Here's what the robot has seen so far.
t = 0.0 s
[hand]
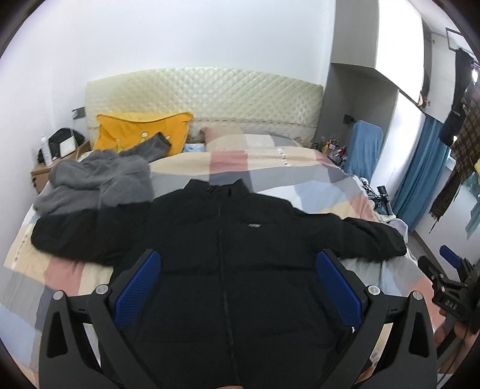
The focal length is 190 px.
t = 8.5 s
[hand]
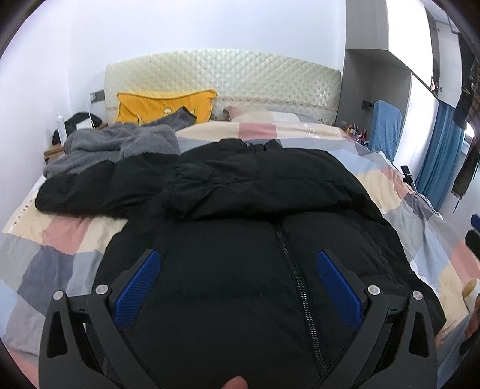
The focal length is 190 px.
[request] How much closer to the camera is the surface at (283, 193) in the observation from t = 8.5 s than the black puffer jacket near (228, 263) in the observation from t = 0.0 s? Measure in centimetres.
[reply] 9.6 centimetres.
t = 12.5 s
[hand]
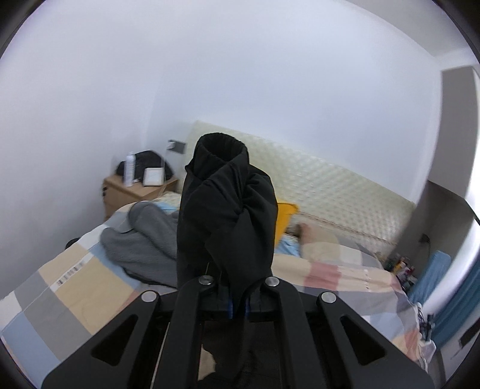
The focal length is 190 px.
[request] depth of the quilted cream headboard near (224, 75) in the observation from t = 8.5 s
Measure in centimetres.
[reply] ~99.0 centimetres.
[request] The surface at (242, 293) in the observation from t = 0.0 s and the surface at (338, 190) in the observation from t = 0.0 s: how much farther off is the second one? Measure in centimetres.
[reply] ~45.8 centimetres.
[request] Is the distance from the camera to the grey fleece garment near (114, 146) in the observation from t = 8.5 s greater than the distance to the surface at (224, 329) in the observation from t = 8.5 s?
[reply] Yes.
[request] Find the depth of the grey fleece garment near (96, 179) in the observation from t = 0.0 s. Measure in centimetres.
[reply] ~56.0 centimetres.
